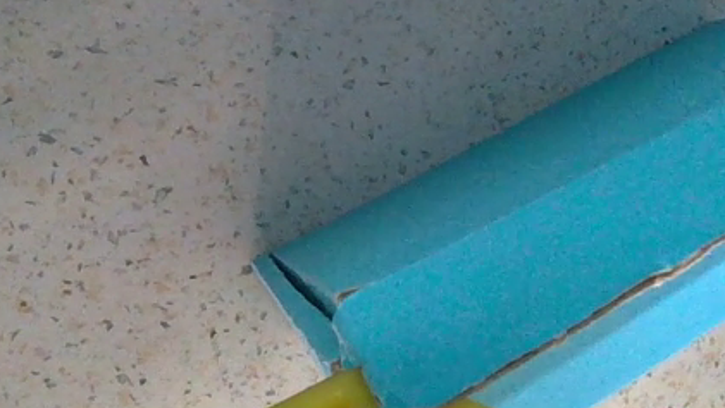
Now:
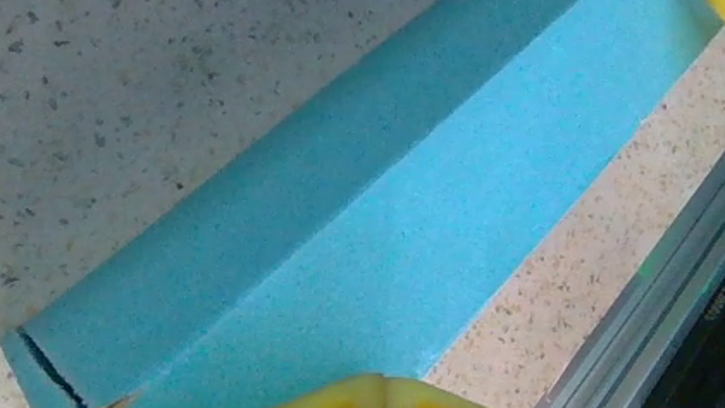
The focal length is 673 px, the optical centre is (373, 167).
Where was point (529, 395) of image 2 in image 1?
out of view
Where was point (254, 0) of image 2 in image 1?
[548, 54]
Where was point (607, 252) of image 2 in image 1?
out of view
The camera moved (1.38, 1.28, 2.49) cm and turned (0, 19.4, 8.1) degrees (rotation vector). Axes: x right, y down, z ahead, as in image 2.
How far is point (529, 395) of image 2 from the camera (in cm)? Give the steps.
In image 1: out of view, so can't triangulate
Depth ~ 29.0 cm
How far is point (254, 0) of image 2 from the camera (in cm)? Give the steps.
In image 1: (548, 54)
Lens distortion: small
With the camera's turn undone = (548, 54) rotated by (0, -19.4, -8.1) degrees = (300, 50)
Disparity in y = 50 - 0 = 50 px
Pixels from centre = 50 - 167 = -117 px
Depth = (focal length * move down - pixels from centre * move ahead) / disparity = (673 * 1.28 - (-117) * 2.49) / 50 = (861.44 - (-291.33)) / 50 = 1152.77 / 50 = 23.1 cm
